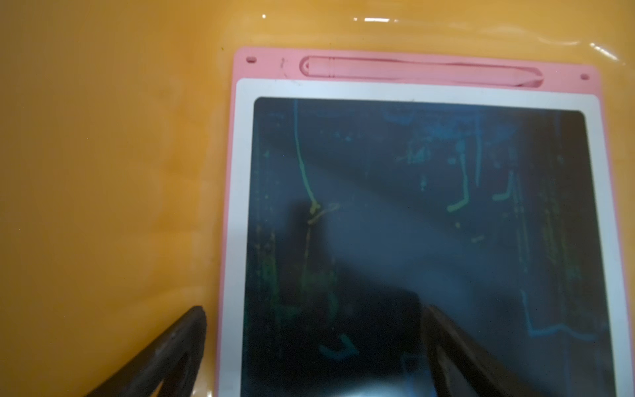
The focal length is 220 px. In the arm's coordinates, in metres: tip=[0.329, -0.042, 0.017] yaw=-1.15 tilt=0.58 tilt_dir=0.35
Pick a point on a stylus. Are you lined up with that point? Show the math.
Stylus: pixel (423, 70)
Going straight down, the gripper lands at: (314, 319)
Error right in the image ≈ 0.055 m
Error up in the image ≈ 0.108 m
Image right, in the arm's axes = (cos(yaw), sin(yaw)) = (cos(-1.15), sin(-1.15)) = (0.408, -0.913)
Image up, in the arm's axes = (-sin(yaw), cos(yaw)) = (0.913, 0.408)
Move = error right * image right + error up * image up = 0.055 * (0.408, -0.913) + 0.108 * (0.913, 0.408) = (0.121, -0.006) m
New position = tip + move = (0.329, -0.042) + (0.121, -0.006) = (0.450, -0.048) m
Length of the move = sqrt(0.121^2 + (-0.006)^2) = 0.121 m
Lined up (within 0.02 m)? 0.121 >= 0.02, so no
